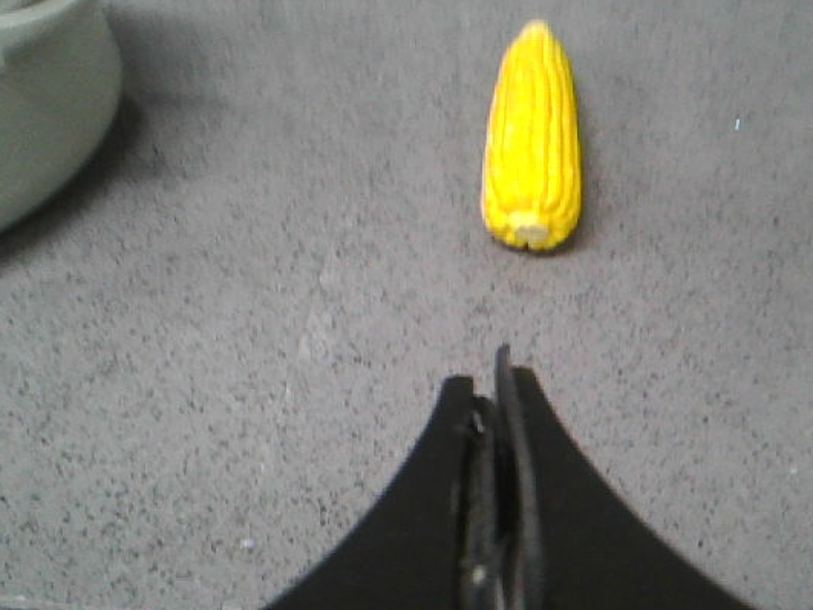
**Question:** From the camera, how far is the corn at pixel 532,169, in mm?
**Answer:** 376

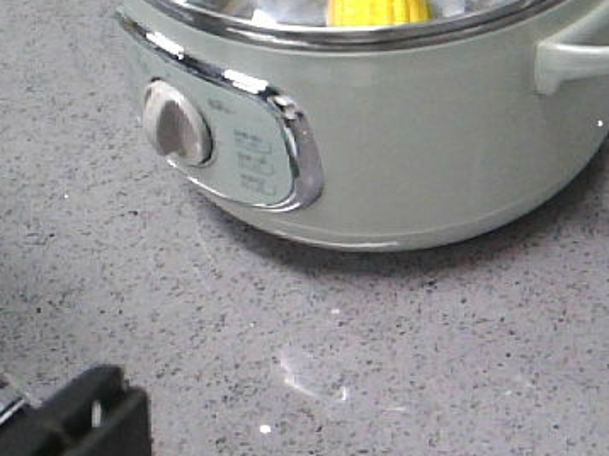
**Question:** From the camera, how far is the round knob at pixel 176,128, in mm?
**Answer:** 354

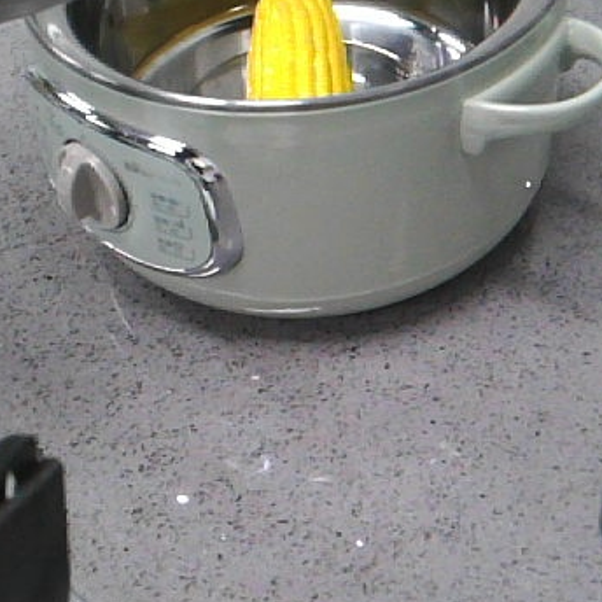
**Question:** From the camera, how far is the yellow corn at pixel 296,56, in mm?
**Answer:** 398

